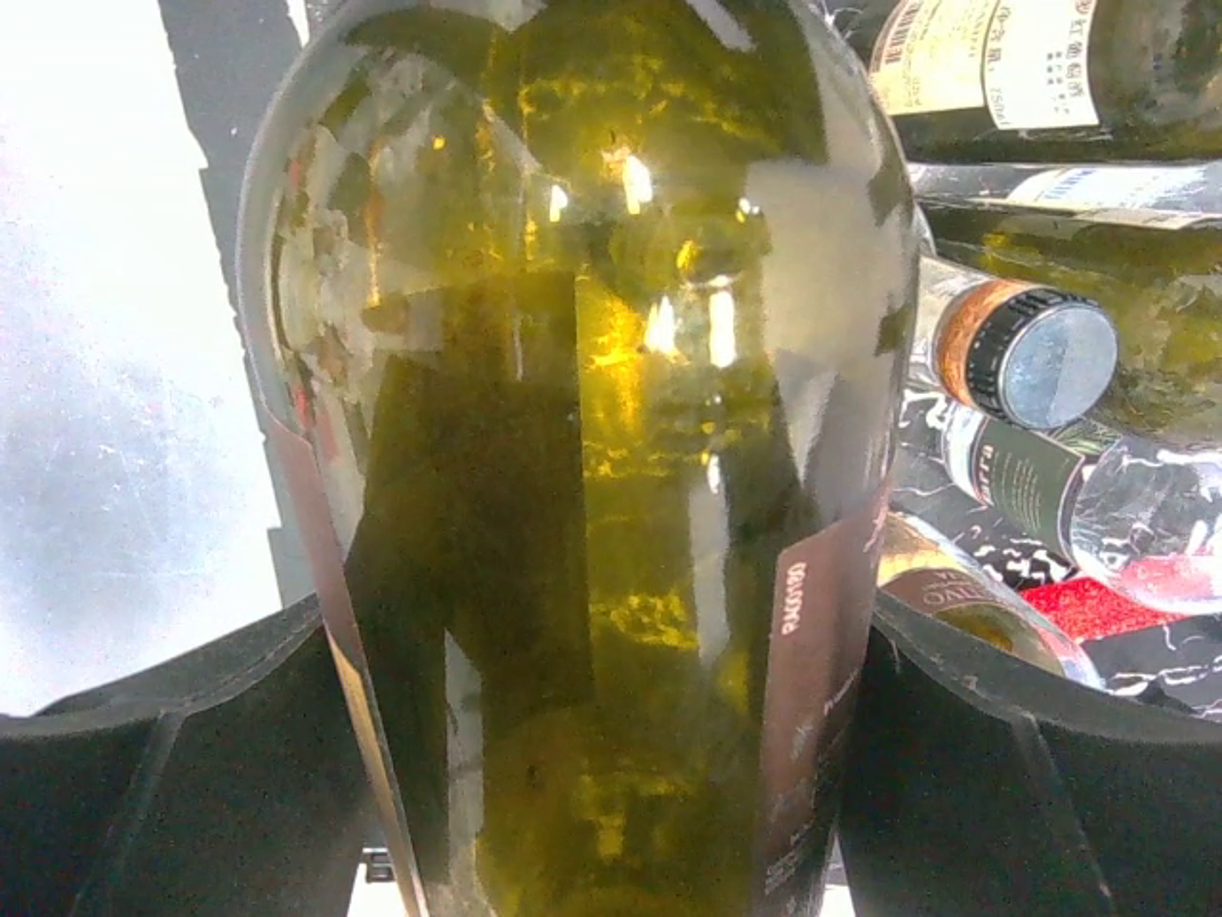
A grasp on the black cap requires a jaw opening of about 2.9 cm.
Relative to the camera, the wine bottle at (1142,262) sits at a depth of 23.3 cm.
From the lens, the black cap is about 14.6 cm away.
The distance of the wine bottle at (1142,262) from the black cap at (1045,348) is about 12.6 cm.
